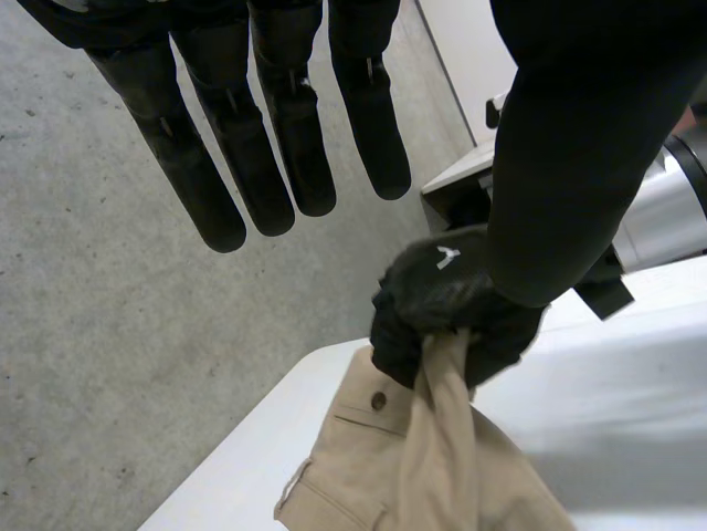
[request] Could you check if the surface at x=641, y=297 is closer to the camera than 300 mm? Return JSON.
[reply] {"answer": false}
